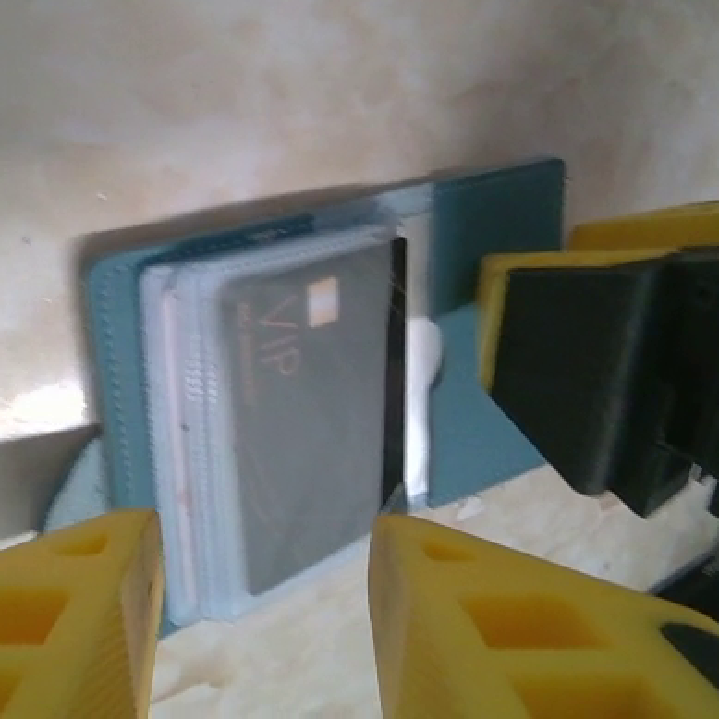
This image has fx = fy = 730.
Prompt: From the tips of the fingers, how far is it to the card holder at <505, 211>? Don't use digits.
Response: Fifteen centimetres.

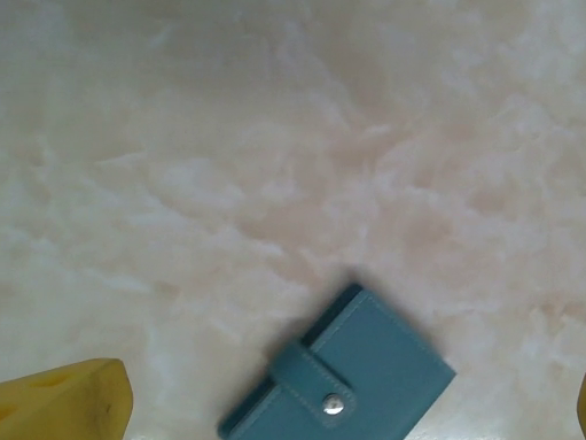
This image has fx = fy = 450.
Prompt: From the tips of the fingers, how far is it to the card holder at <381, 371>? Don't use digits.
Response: Fourteen centimetres.

